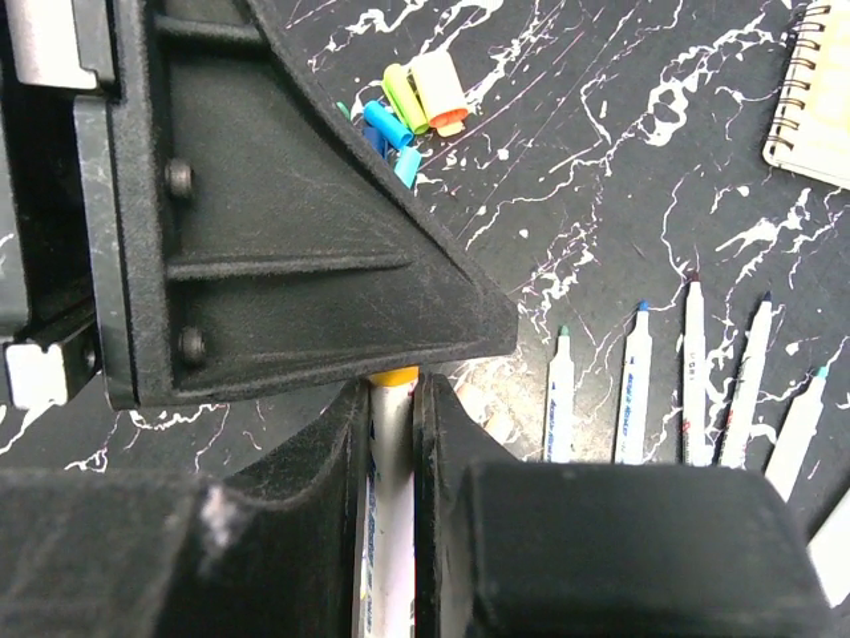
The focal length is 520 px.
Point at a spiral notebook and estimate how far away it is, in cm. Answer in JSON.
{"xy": [810, 129], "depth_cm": 28.2}
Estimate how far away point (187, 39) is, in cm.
8.4
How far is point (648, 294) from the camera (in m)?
0.284
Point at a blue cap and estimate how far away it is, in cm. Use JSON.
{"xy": [396, 133], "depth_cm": 29.3}
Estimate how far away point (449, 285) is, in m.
0.117
